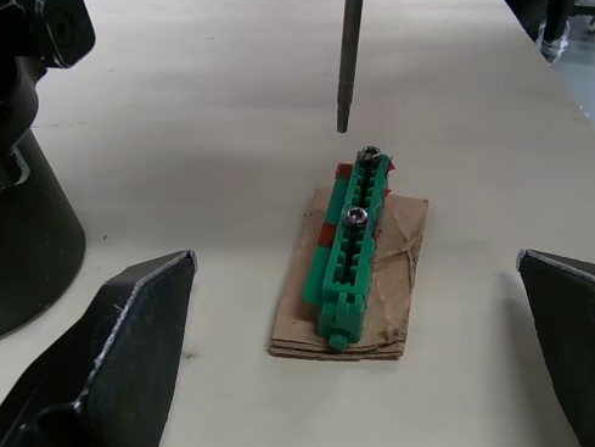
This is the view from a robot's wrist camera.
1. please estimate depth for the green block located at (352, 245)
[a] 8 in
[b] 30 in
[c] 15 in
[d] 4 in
d
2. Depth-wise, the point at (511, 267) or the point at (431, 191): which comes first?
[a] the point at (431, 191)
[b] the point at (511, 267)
b
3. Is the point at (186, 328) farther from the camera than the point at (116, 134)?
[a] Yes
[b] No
b
